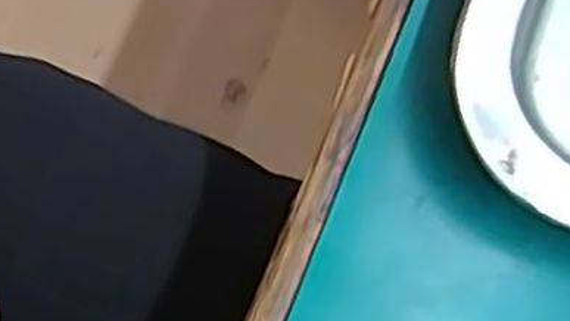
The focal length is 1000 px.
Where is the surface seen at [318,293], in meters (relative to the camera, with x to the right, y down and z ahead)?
(0.008, 0.032, 0.241)

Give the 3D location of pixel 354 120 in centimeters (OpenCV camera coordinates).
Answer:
(1.7, -1.0, 25.3)

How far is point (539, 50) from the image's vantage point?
10.24 inches

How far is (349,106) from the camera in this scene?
255mm

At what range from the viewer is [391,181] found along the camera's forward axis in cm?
24.6

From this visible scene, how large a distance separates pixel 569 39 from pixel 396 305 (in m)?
0.080

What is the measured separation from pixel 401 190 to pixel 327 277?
2.7 cm

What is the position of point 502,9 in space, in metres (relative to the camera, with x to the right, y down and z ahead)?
(0.049, -0.034, 0.238)

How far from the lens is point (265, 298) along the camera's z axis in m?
0.242

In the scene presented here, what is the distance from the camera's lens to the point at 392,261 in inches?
9.52

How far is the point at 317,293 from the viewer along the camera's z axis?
0.241m

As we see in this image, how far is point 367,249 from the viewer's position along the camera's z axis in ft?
0.798

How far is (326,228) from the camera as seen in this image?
24.5 cm

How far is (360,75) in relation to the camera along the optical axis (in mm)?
258
